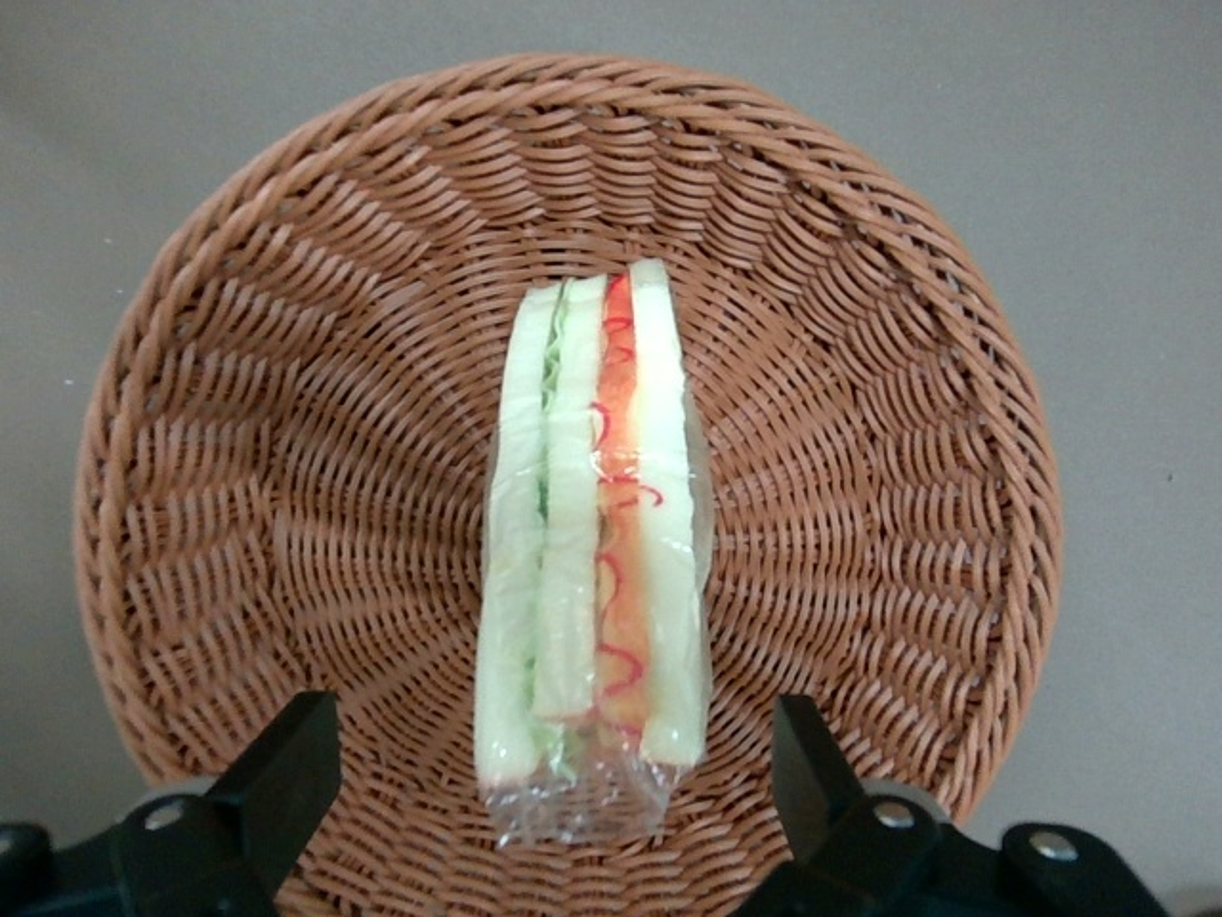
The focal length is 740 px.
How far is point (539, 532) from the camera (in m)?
0.165
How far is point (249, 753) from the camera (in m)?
0.123
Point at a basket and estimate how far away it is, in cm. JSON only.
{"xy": [270, 480], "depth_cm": 25.9}
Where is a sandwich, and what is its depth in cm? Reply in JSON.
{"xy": [594, 554], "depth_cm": 16.1}
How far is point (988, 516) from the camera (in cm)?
22.5
